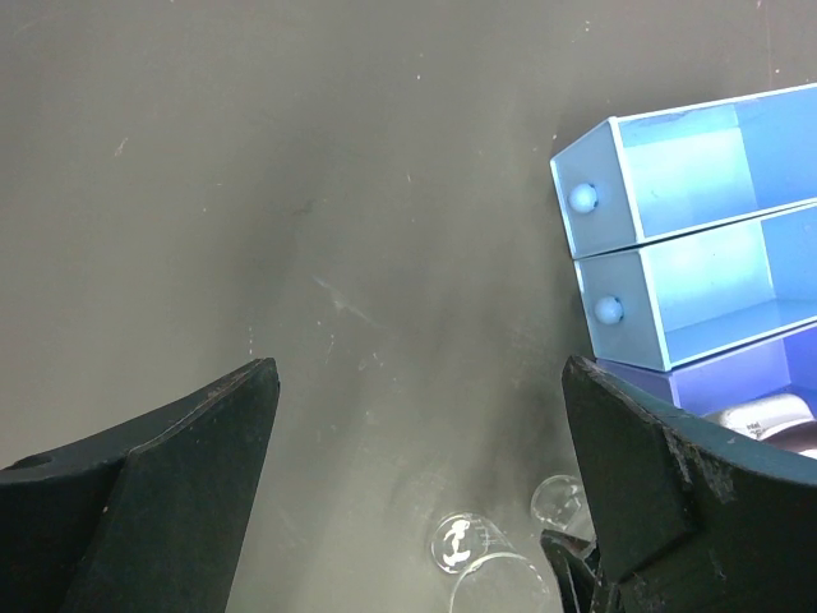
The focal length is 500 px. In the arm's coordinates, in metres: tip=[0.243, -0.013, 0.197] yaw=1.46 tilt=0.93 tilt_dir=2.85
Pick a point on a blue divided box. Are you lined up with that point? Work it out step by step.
Blue divided box: at (670, 303)
Where the gripper would land if lowered straight down: (354, 346)
Error right in the image ≈ 0.235 m
Error up in the image ≈ 0.030 m
Image right, in the arm's axes = (cos(yaw), sin(yaw)) = (cos(1.46), sin(1.46)) = (0.111, 0.994)
Image up, in the arm's axes = (-sin(yaw), cos(yaw)) = (-0.994, 0.111)
Move = error right × image right + error up × image up = 0.235 × (0.111, 0.994) + 0.030 × (-0.994, 0.111) = (-0.004, 0.237) m
Target = tip + move = (0.243, -0.013) + (-0.004, 0.237) = (0.239, 0.224) m
Distance to move = √((-0.004)² + 0.237²) = 0.237 m
Lined up (within 0.02 m)? 0.237 ≥ 0.02, so no
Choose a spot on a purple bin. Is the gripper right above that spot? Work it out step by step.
Purple bin: at (779, 364)
Where the gripper would land if lowered straight down: (354, 346)
Error right in the image ≈ 0.339 m
Error up in the image ≈ -0.018 m
Image right, in the arm's axes = (cos(yaw), sin(yaw)) = (cos(1.46), sin(1.46)) = (0.111, 0.994)
Image up, in the arm's axes = (-sin(yaw), cos(yaw)) = (-0.994, 0.111)
Move = error right × image right + error up × image up = 0.339 × (0.111, 0.994) + (-0.018) × (-0.994, 0.111) = (0.056, 0.335) m
Target = tip + move = (0.243, -0.013) + (0.056, 0.335) = (0.299, 0.322) m
Distance to move = √(0.056² + 0.335²) = 0.340 m
Lined up (within 0.02 m)? 0.340 ≥ 0.02, so no
